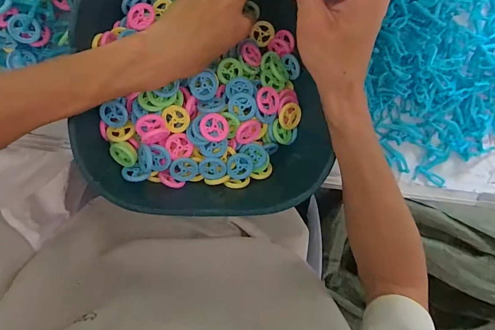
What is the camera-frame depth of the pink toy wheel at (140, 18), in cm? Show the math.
Edge pixels: (126, 16), (155, 16)
Actual size across the view ≈ 3.1 cm
Size in pixels = 155 - 126 = 29 px
Focal length ≈ 330 px
Distance from the camera = focal length · actual size / size in pixels = 330 · 3.1 / 29 = 35.3 cm
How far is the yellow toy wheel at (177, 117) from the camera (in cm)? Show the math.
Edge pixels: (161, 116), (189, 116)
Actual size across the view ≈ 2.9 cm
Size in pixels = 189 - 161 = 28 px
Distance from the camera = focal length · actual size / size in pixels = 330 · 2.9 / 28 = 34.2 cm
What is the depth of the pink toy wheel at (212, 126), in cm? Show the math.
Edge pixels: (199, 127), (229, 127)
Actual size across the view ≈ 3.1 cm
Size in pixels = 229 - 199 = 30 px
Distance from the camera = focal length · actual size / size in pixels = 330 · 3.1 / 30 = 34.1 cm
